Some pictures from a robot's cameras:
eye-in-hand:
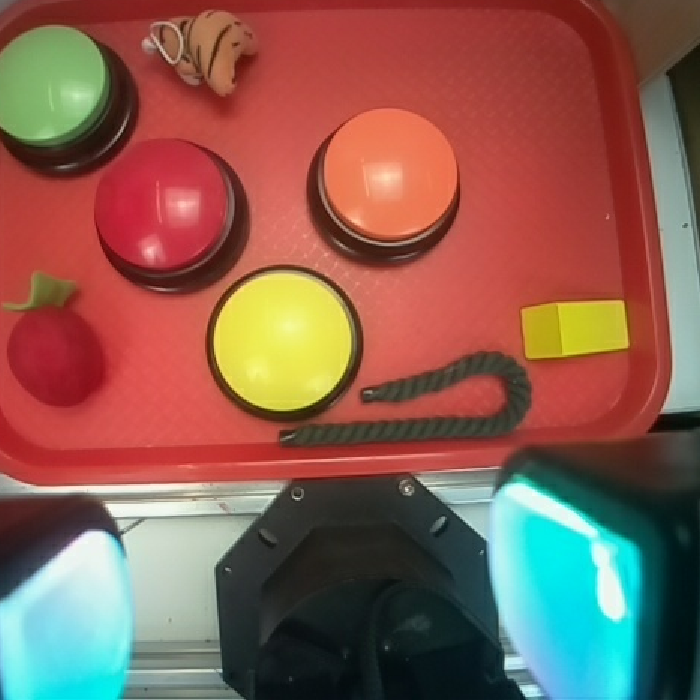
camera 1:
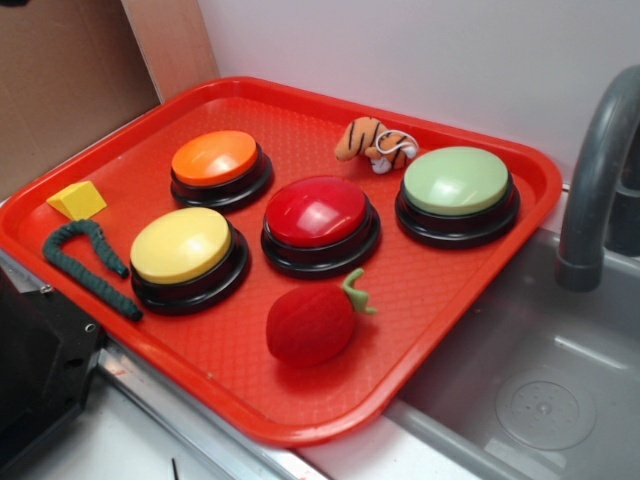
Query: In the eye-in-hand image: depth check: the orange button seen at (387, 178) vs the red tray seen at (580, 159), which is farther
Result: the red tray
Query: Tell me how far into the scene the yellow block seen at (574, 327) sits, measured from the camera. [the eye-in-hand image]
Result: roughly 0.280 m
